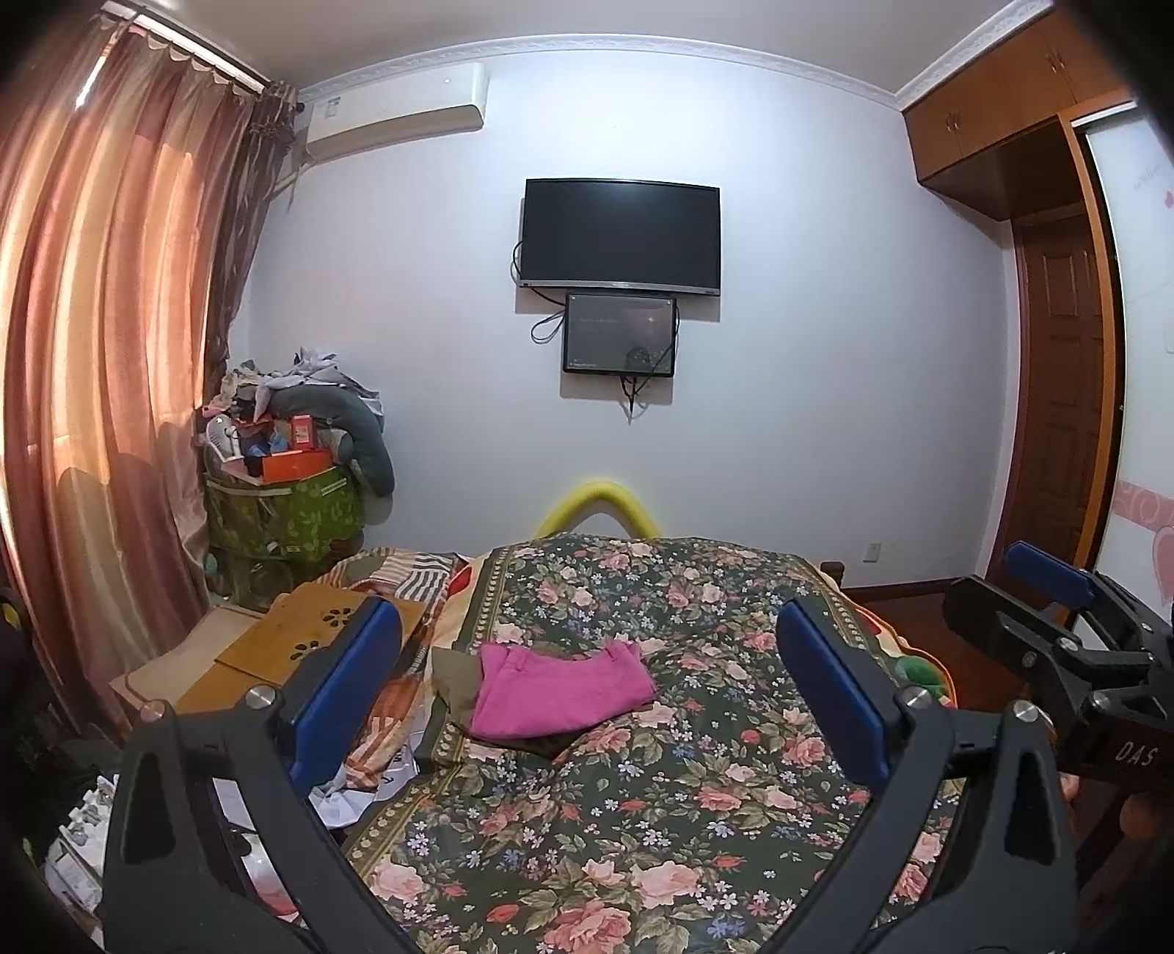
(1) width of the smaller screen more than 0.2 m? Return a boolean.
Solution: True
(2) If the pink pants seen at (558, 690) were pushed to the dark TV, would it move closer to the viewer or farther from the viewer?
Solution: Farther
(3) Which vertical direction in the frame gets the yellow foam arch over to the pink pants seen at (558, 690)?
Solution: Down
